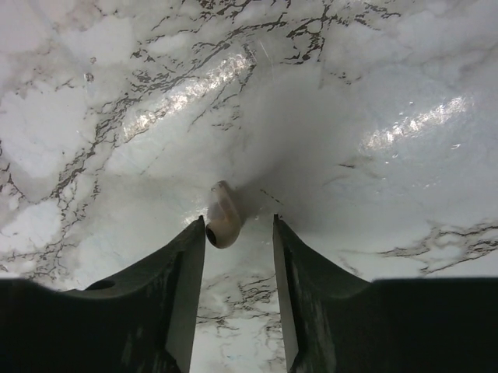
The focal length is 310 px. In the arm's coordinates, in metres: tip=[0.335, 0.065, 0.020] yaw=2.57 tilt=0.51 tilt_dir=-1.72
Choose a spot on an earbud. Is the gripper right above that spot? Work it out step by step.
Earbud: pixel (222, 229)
Where the gripper would land: (238, 228)
Gap right in the image ~ -0.006 m
Gap up in the image ~ 0.002 m
Image right, in the arm's axes = (cos(yaw), sin(yaw)) = (cos(2.57), sin(2.57)) = (-0.841, 0.541)
Image up, in the arm's axes = (-sin(yaw), cos(yaw)) = (-0.541, -0.841)
Move = gap right * image right + gap up * image up = -0.006 * (-0.841, 0.541) + 0.002 * (-0.541, -0.841) = (0.004, -0.005) m
Goal = tip + move = (0.335, 0.065) + (0.004, -0.005) = (0.339, 0.060) m
Length of the move = sqrt(0.004**2 + (-0.005)**2) = 0.006 m
Lined up (within 0.02 m)? 0.006 < 0.02, so yes
